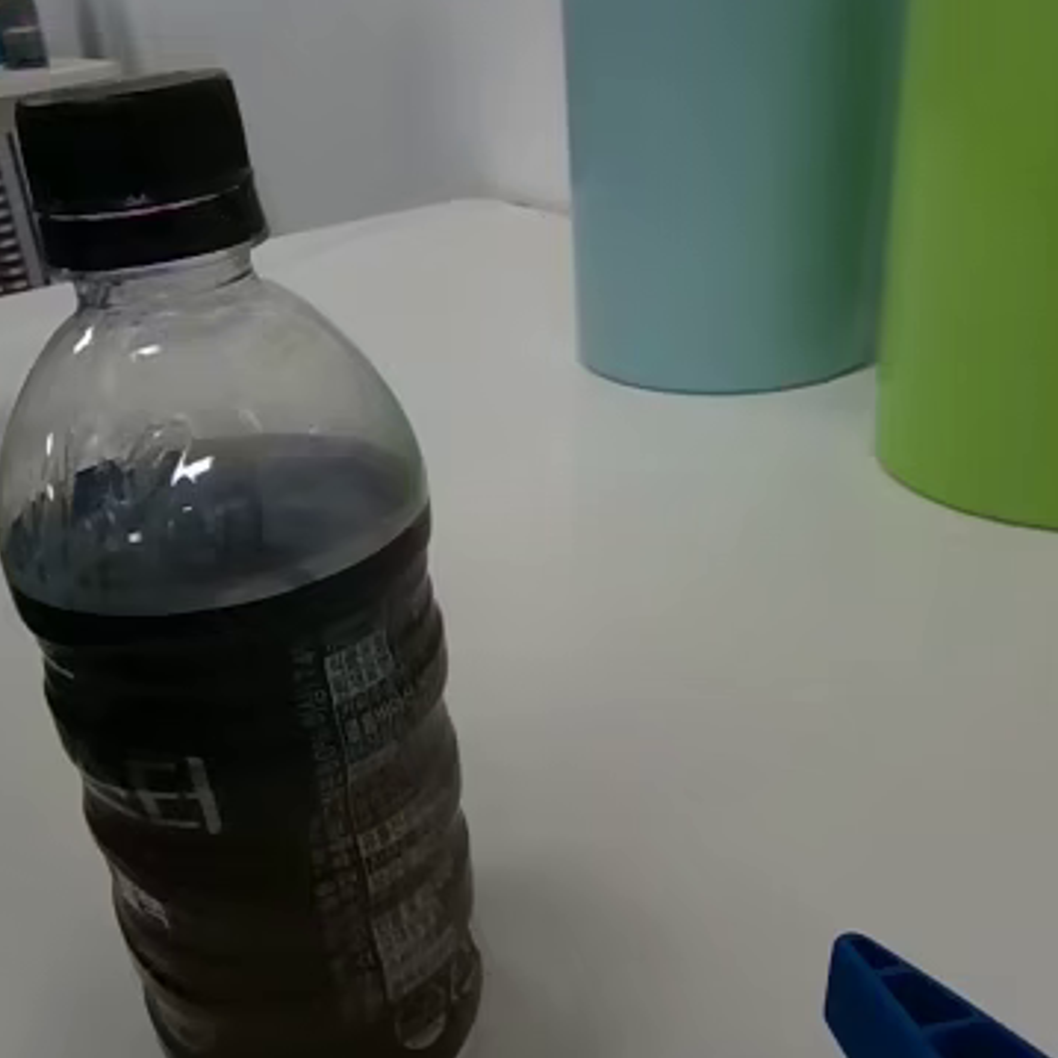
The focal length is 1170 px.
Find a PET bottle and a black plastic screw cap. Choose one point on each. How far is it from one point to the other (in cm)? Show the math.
PET bottle: at (243, 646), depth ≈ 16.4 cm
Black plastic screw cap: at (139, 169), depth ≈ 15.2 cm
Offset in the image plane ≈ 6.4 cm
Depth offset = 16.4 - 15.2 = 1.2 cm
Straight-line distance = √(offset in the image plane² + depth offset²) = √(6.4² + 1.2²) = 6.5 cm
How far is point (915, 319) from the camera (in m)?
0.41
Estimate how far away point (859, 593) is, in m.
0.38
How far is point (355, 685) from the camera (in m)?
0.18
